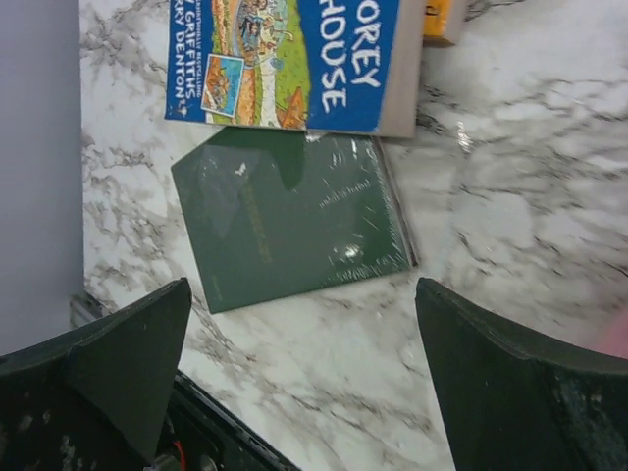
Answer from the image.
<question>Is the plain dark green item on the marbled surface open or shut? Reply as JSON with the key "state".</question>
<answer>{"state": "shut"}</answer>
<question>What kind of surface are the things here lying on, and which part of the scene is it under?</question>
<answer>A white and grey marbled surface lies under the books.</answer>
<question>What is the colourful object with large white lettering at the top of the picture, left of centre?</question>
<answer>A blue illustrated book</answer>
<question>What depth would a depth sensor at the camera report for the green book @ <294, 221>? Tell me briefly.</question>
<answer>Estimated at 0.284 metres.</answer>
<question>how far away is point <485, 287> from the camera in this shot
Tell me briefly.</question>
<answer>I'd estimate 0.222 metres.</answer>
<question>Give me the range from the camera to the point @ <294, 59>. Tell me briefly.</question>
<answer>Somewhere near 0.224 metres.</answer>
